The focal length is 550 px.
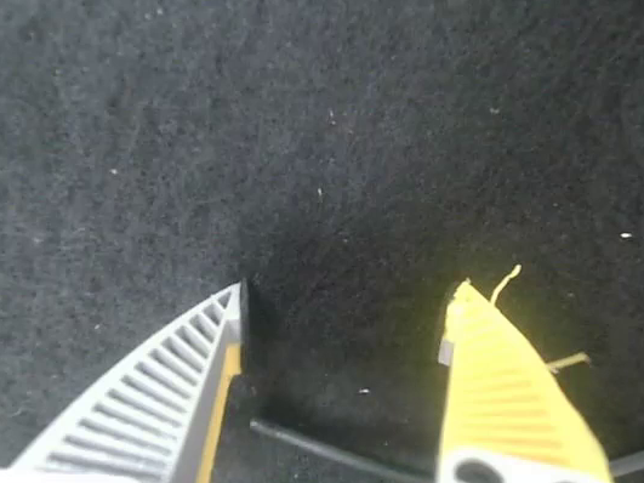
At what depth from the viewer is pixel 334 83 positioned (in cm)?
11.2

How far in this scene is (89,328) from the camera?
123mm

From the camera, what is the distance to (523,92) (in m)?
0.115

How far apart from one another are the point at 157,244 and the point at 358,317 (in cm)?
4.7

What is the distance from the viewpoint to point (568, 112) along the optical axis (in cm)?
11.6

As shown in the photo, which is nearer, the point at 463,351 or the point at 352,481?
the point at 463,351

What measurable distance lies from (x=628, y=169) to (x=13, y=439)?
0.150 meters

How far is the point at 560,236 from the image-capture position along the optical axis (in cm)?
12.3

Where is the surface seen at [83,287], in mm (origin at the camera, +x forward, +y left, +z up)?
(120, 52, -10)

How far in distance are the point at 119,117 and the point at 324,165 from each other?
4.4 centimetres

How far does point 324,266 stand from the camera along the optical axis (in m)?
0.122

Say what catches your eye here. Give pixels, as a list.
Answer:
- thin black cord [330,452]

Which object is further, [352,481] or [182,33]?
[352,481]

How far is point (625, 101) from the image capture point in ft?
0.382

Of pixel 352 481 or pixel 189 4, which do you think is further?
pixel 352 481

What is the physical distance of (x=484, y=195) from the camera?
120 millimetres

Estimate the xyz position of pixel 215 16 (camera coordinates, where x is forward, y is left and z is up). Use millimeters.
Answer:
(108, 21, 45)

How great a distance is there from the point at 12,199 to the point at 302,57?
2.67 inches
